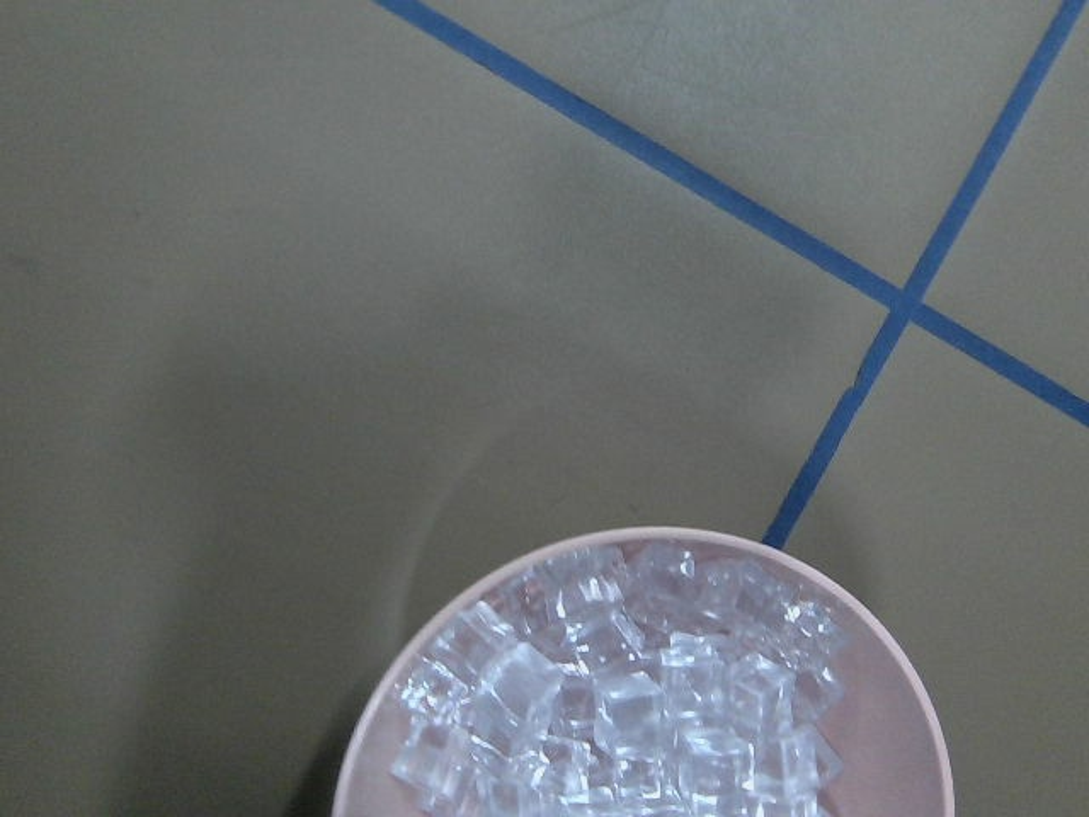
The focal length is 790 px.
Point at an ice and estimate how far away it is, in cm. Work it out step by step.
Location: (630, 698)
Endpoints: (628, 676), (628, 758)
Size in pixels = 758 - 676 = 82 px
Physical size: about 3.0 cm
Distance from the camera = focal length * physical size / size in pixels = 790 * 3.0 / 82 = 28.9 cm
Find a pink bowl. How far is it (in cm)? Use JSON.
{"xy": [882, 727], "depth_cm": 28.2}
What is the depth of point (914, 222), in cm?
35.2
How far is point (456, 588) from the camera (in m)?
0.34
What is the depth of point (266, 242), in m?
0.33
